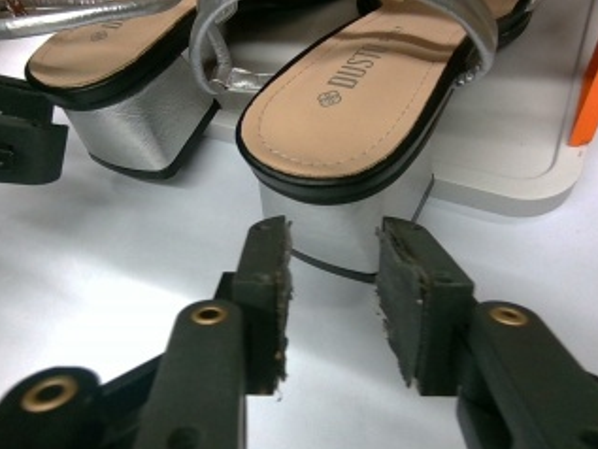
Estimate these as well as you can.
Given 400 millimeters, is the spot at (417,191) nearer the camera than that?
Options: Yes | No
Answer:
Yes
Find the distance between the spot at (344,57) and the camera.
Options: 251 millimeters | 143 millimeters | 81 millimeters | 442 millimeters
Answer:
143 millimeters
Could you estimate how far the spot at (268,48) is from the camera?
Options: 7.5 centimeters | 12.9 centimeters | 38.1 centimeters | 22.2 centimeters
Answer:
22.2 centimeters
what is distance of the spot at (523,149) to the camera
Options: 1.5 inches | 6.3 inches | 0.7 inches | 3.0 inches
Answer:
6.3 inches
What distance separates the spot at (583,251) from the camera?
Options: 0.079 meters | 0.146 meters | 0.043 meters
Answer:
0.146 meters
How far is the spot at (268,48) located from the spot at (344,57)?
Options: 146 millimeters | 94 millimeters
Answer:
94 millimeters
